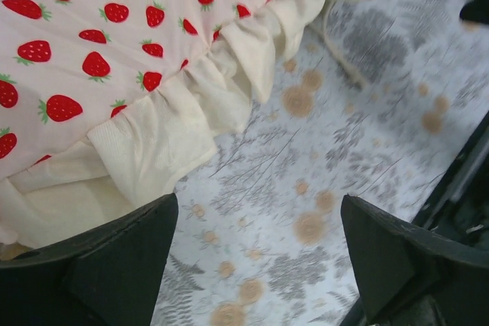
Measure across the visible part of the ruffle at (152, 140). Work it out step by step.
True span ≈ 29.3 cm
Edges: (4, 243), (301, 37)
Apparent span = √((301 − 4)² + (243 − 37)²) = 361 px
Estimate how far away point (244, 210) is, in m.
0.363
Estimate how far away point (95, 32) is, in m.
0.201
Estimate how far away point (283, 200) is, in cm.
37.7
